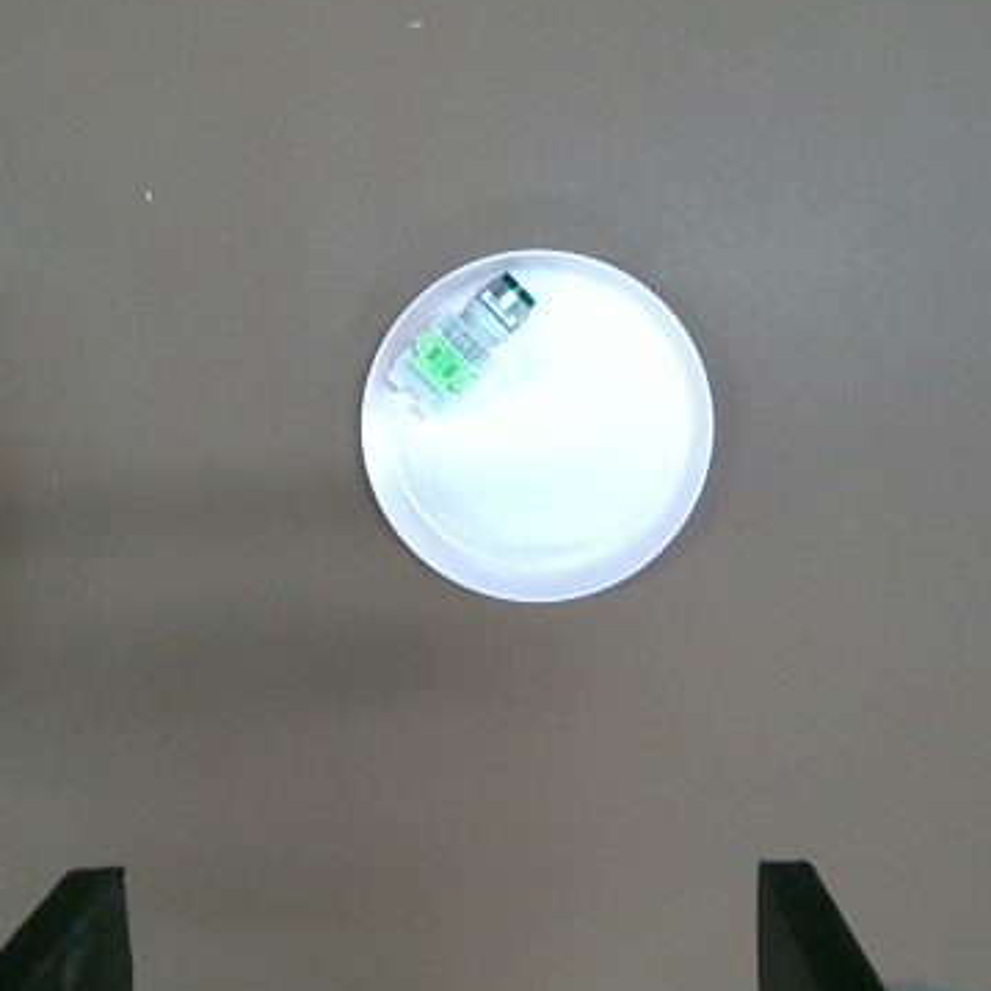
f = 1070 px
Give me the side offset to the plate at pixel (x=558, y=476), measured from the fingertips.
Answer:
Something like 4 cm to the right.
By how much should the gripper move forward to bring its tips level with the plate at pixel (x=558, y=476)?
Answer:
Approximately 42 cm.
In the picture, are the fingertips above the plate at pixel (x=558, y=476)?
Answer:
No.
